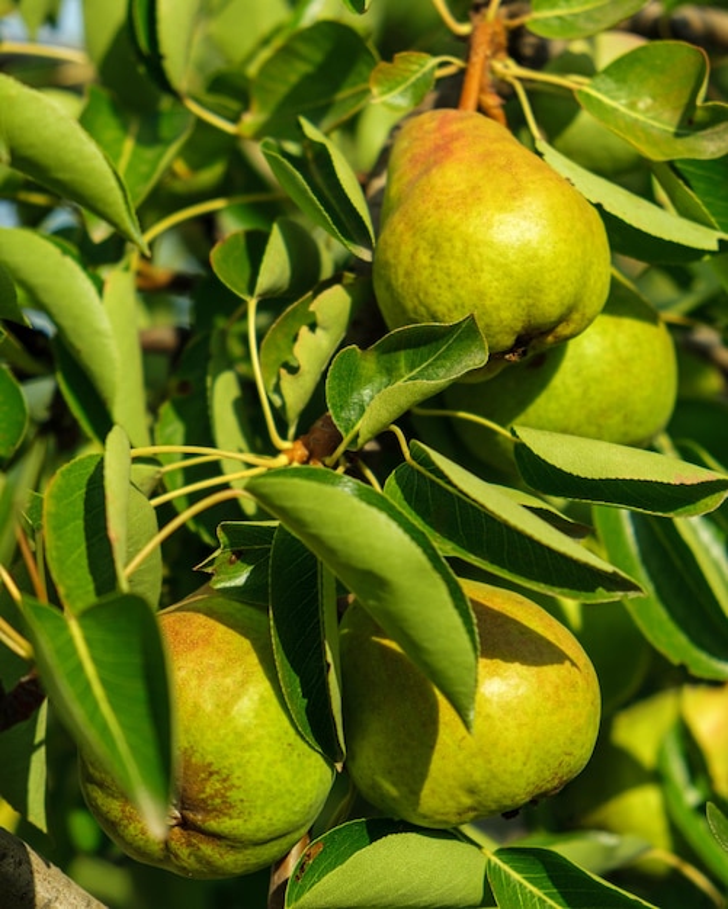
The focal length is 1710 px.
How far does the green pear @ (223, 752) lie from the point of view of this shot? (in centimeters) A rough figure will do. 46 centimeters
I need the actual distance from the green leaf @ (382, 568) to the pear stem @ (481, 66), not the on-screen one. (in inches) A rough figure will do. 9 inches
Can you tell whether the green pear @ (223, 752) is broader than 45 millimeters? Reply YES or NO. YES
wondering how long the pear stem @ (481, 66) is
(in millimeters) 35 millimeters
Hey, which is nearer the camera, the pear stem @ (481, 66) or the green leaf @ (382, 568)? the green leaf
